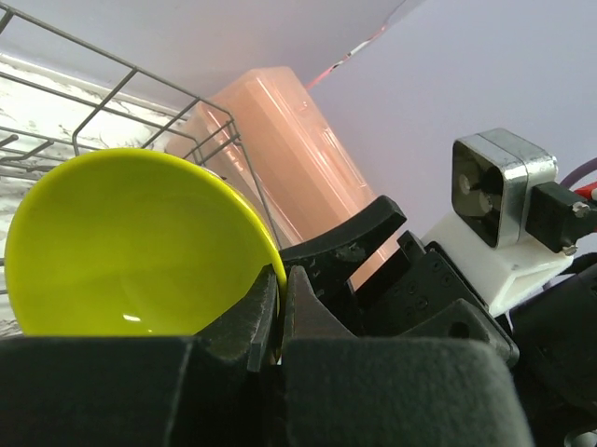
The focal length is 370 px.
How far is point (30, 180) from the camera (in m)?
0.401
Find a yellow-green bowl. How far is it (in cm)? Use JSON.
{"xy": [131, 242], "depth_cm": 17.1}
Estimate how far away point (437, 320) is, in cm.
13.4
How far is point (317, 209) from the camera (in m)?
0.572
